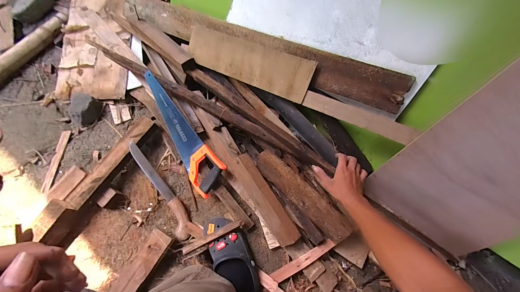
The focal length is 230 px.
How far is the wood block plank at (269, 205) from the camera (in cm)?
67.0
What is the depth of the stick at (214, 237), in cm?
67.0
